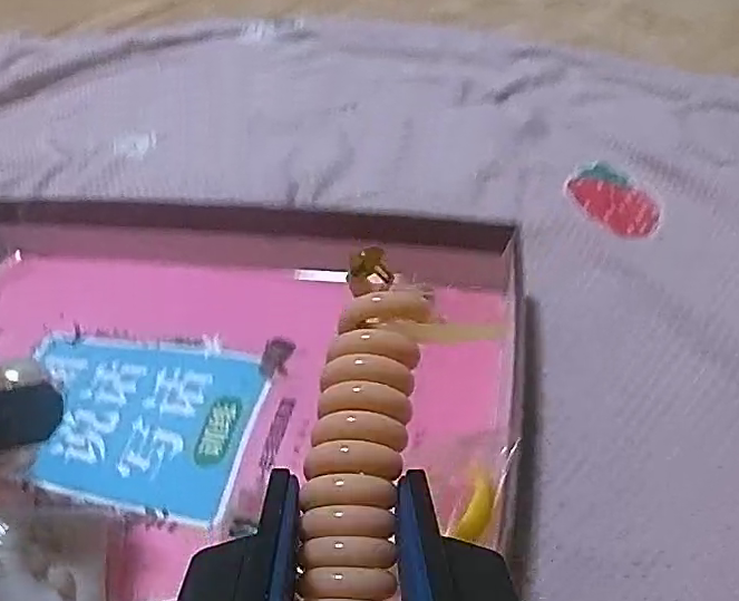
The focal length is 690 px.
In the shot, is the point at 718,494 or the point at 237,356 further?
the point at 237,356

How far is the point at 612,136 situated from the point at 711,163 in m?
0.07

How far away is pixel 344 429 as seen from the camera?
0.12 m

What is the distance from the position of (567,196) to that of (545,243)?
0.05m

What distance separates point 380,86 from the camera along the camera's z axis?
1.632 ft

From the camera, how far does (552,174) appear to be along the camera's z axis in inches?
15.57

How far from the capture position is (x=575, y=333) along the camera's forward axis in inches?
11.57

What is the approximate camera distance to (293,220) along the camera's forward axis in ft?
1.08

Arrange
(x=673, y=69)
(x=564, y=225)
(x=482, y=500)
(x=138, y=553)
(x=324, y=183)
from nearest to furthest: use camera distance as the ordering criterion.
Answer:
1. (x=482, y=500)
2. (x=138, y=553)
3. (x=564, y=225)
4. (x=324, y=183)
5. (x=673, y=69)

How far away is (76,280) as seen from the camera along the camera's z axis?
35.1cm

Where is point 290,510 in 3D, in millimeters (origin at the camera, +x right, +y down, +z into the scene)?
(-13, 34, 109)

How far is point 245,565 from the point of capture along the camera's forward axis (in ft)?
0.30

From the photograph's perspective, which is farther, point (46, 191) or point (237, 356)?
point (46, 191)

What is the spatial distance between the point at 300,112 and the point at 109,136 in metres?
0.14

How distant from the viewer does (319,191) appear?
393mm

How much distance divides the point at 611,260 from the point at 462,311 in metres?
0.08

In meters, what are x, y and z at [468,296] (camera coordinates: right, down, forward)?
(0.047, -0.002, 0.324)

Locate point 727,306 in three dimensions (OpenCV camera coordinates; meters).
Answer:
(0.173, 0.002, 0.299)

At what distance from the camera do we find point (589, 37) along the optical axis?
0.61 metres

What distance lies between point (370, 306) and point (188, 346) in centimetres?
19.1

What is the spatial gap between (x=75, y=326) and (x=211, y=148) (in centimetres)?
16.6

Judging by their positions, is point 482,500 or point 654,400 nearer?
point 482,500

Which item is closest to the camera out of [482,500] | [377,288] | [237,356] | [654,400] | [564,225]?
[377,288]
